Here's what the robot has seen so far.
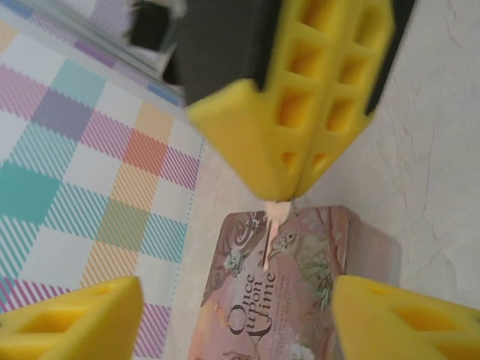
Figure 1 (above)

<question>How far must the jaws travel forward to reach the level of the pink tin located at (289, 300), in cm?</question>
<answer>10.4 cm</answer>
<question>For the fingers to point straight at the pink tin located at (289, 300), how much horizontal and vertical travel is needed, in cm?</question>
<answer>Right by 4.3 cm / down by 12.0 cm</answer>
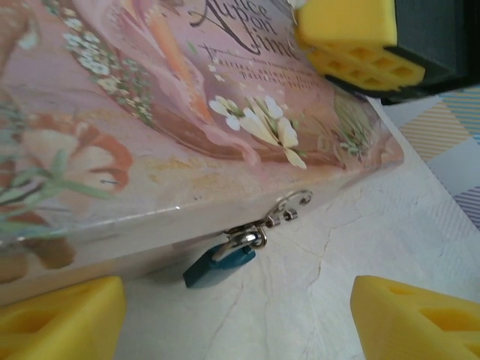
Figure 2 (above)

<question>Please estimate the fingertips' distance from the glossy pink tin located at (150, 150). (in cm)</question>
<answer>5.5 cm</answer>
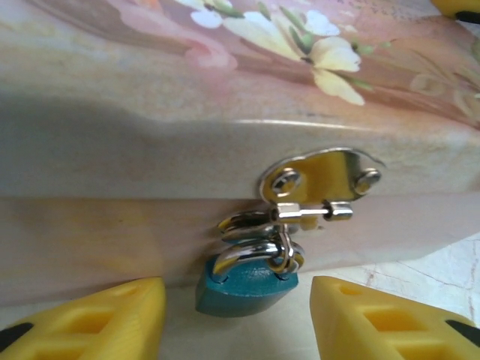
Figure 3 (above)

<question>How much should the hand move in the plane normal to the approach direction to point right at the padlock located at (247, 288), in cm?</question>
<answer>Right by 0.3 cm / up by 0.9 cm</answer>
